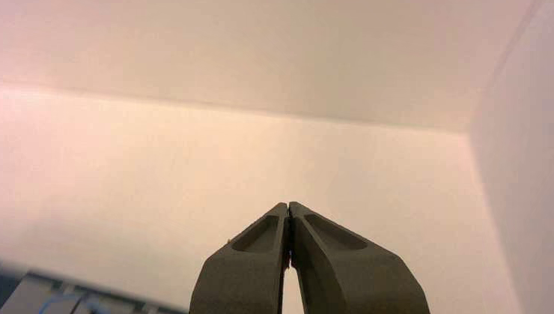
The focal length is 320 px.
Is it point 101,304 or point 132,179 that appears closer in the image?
point 101,304

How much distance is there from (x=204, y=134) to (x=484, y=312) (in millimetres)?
516

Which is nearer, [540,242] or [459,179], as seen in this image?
[540,242]

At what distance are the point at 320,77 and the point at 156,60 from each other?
30.8 centimetres

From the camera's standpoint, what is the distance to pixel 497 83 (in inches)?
18.24

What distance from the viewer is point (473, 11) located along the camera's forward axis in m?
0.412

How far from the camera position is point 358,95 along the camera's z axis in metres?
0.556

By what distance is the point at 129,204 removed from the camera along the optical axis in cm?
51.4

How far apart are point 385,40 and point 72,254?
0.553 meters

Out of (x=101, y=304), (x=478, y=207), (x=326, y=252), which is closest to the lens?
(x=326, y=252)

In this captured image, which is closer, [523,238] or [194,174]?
[523,238]

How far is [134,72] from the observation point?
619 millimetres

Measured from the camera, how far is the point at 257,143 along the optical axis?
603 millimetres

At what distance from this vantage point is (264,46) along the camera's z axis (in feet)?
1.692

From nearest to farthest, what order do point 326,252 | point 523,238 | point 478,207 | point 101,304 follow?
1. point 326,252
2. point 101,304
3. point 523,238
4. point 478,207

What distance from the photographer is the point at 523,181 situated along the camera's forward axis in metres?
0.409

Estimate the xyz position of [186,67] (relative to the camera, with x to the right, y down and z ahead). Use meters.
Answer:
(-0.170, -0.167, 0.591)

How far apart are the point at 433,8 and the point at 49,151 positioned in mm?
686

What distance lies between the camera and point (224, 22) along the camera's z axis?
0.495 m

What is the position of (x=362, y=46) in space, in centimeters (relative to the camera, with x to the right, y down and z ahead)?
(12.8, -16.6, 47.9)

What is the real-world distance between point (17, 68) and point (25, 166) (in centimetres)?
25.4

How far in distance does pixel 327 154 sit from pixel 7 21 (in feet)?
2.135

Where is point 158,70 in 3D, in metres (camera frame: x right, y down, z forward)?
(-0.228, -0.167, 0.607)
